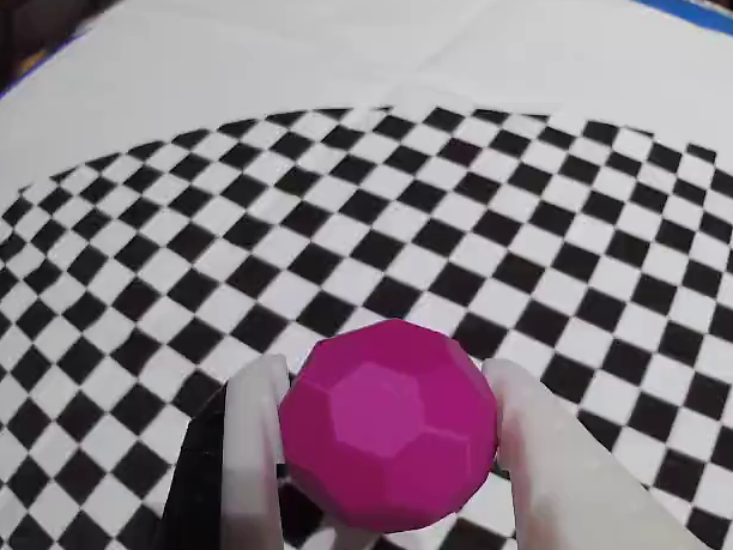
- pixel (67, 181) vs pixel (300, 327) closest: Pixel (300, 327).
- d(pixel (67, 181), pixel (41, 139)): 6 cm.
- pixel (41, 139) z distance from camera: 37 cm.
